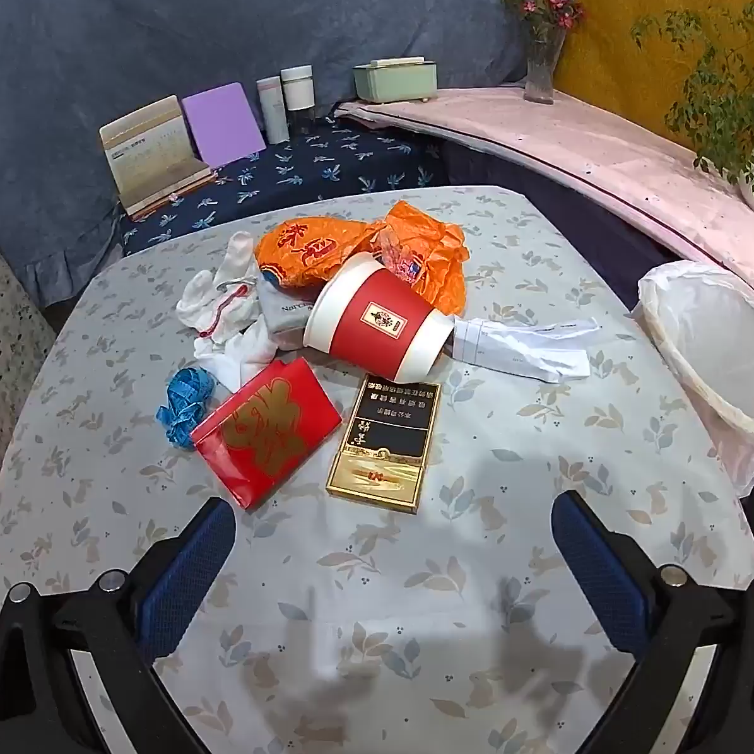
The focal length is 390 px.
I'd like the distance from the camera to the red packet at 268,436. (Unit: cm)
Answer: Somewhere near 23.3 centimeters.
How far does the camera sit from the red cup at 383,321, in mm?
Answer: Around 250 millimeters.
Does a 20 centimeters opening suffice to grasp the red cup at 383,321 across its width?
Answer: Yes
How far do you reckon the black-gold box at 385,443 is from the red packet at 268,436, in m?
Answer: Around 0.075 meters.
